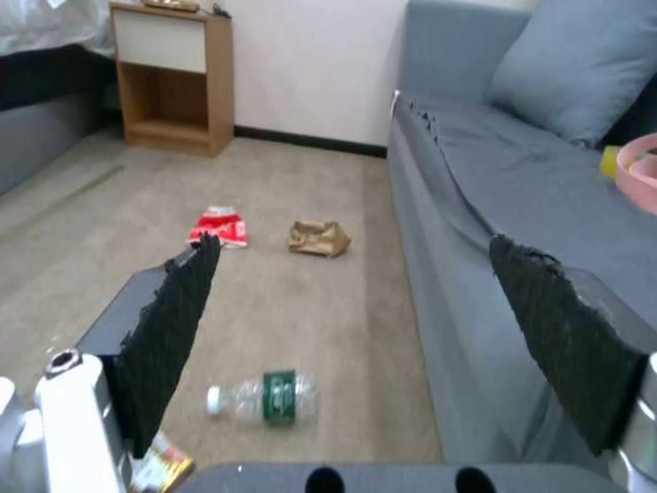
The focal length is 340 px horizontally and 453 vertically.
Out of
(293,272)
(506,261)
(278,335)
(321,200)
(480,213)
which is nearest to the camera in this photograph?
(506,261)

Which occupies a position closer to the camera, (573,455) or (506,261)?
(506,261)

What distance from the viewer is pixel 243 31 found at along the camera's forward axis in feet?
5.329

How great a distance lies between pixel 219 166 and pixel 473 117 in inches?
40.21

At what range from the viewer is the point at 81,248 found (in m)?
0.889

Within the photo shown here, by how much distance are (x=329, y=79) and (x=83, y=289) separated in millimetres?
1290

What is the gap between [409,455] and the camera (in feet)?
1.864

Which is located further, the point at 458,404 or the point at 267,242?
the point at 267,242

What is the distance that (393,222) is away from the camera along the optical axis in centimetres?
123.8

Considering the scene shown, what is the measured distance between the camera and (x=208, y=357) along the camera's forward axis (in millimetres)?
671

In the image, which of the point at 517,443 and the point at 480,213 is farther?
the point at 480,213

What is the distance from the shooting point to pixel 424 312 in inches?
28.49

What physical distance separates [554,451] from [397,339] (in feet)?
1.519

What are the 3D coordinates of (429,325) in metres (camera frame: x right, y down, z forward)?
(0.204, 0.119, 0.682)

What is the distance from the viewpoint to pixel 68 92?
4.141 ft

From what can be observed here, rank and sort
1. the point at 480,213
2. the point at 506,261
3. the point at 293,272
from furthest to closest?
the point at 293,272 → the point at 480,213 → the point at 506,261

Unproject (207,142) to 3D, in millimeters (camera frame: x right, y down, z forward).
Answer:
(-552, -359, 1492)

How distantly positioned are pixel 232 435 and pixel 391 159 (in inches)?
41.28

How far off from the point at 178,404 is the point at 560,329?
62.5 cm

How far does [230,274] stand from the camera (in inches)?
34.83

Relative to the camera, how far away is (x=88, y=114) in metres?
1.489

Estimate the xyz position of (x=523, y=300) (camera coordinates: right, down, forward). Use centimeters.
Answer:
(6.3, 1.3, 10.8)

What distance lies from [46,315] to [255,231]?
0.537 metres
